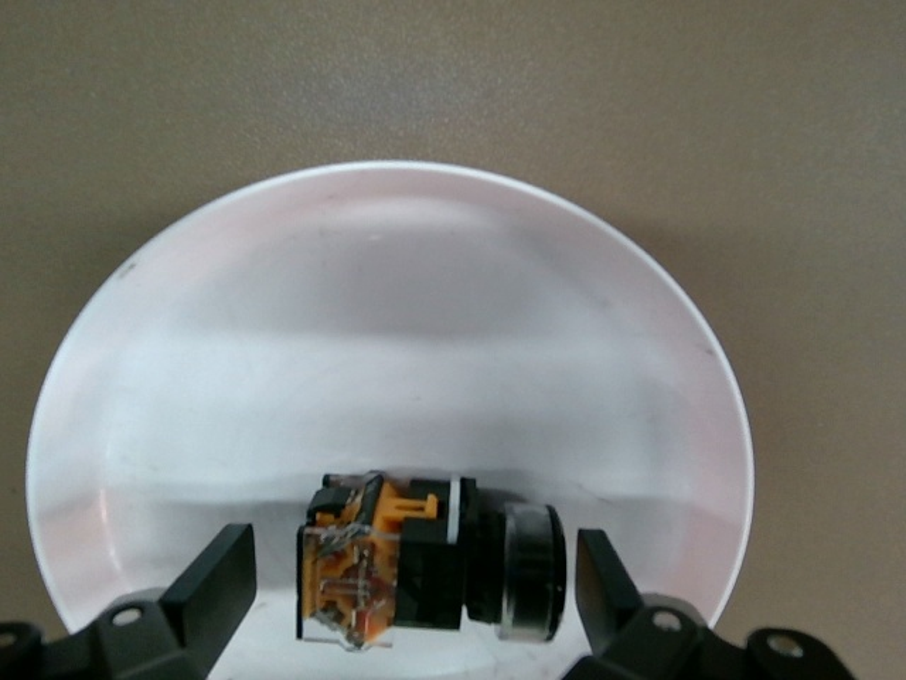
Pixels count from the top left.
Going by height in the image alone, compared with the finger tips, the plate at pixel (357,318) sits higher.
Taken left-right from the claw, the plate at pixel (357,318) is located 0.6 in to the left.
